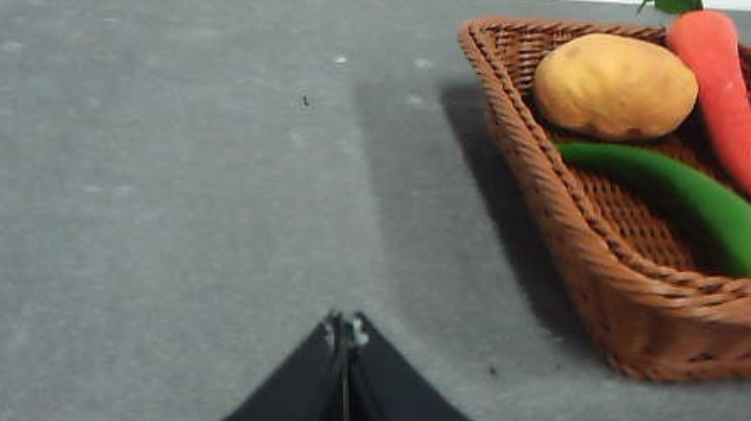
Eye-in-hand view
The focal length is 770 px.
Horizontally in the image, the potato seen at (x=613, y=88) is, relative to the pepper seen at (x=745, y=246), to the left.
The gripper backs away from the carrot seen at (x=702, y=38) by moving to the left.
toward the carrot seen at (x=702, y=38), the camera-relative depth direction for the brown woven basket seen at (x=665, y=318): farther
Horizontally, the brown woven basket seen at (x=665, y=318) falls on this side of the gripper in the photo: right
The depth of the potato seen at (x=613, y=88) relative to the brown woven basket seen at (x=665, y=318), from the camera's perspective: farther.
